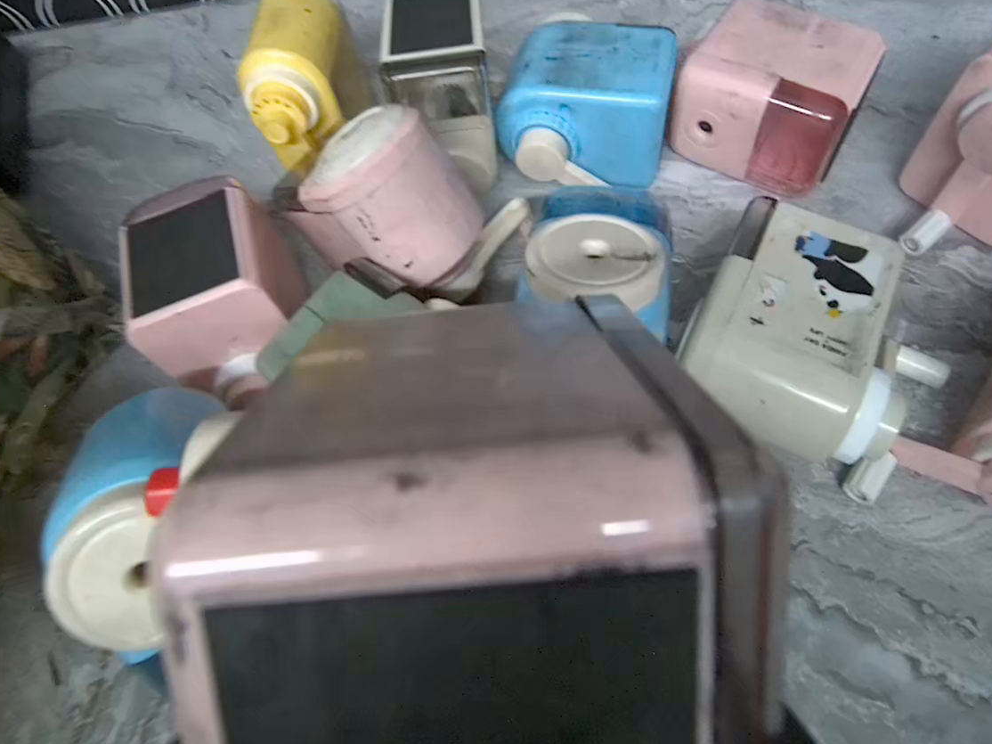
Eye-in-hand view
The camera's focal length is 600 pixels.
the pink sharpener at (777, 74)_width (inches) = 3
